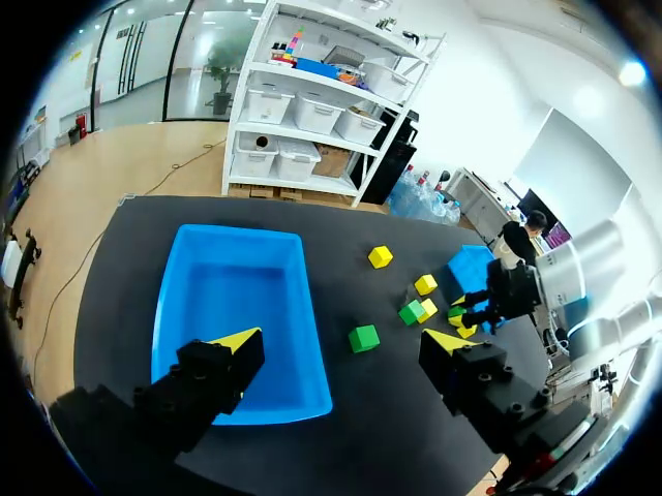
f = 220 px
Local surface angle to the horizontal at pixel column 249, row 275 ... 2 degrees
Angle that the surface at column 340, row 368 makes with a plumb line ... 90 degrees
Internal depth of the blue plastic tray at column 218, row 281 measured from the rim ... 6.8 cm
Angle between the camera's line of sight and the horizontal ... 42 degrees
